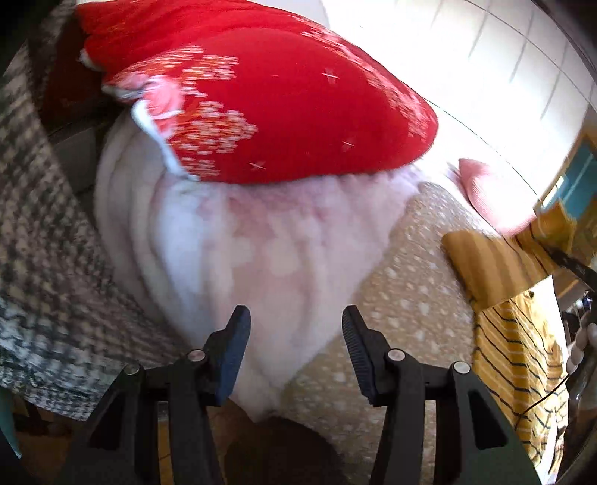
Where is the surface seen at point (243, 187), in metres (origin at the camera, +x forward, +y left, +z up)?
(0.275, 0.066, 0.079)

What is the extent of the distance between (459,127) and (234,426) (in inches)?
92.37

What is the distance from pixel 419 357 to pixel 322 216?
0.203 m

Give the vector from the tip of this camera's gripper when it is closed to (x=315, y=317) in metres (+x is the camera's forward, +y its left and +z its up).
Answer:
(0.066, -0.017, -0.024)

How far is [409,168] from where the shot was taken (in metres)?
0.536

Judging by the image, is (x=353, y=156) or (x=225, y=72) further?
(x=353, y=156)

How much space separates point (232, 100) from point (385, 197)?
0.308m

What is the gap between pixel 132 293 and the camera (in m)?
0.222

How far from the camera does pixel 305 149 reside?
24.4 cm

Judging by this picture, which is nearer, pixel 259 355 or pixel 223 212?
pixel 259 355

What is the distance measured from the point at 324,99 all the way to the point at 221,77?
11.4 centimetres

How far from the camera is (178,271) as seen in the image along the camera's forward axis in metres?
0.194

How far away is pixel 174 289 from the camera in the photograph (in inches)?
7.97

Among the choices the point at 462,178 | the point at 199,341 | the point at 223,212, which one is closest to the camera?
the point at 199,341

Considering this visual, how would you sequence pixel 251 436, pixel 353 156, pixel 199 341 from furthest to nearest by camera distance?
1. pixel 353 156
2. pixel 199 341
3. pixel 251 436

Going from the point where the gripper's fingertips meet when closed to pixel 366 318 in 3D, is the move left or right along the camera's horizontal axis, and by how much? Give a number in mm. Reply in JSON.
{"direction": "right", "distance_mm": 67}

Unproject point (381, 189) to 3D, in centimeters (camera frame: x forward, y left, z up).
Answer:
(39.0, -15.6, 11.2)

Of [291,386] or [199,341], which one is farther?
[199,341]

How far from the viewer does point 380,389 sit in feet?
0.208

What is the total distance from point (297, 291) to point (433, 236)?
0.280 m

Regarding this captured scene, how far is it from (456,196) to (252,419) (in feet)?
2.321

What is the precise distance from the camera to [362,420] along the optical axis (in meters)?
0.146

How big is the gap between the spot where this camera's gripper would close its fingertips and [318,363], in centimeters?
7.4

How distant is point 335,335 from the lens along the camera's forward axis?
7.53 inches

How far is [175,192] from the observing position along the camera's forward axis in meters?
0.228

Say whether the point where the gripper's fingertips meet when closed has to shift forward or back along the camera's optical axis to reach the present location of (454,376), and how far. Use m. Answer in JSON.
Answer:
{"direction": "back", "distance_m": 0.073}

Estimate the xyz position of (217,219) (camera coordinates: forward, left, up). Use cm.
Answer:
(22.6, 8.1, 3.2)
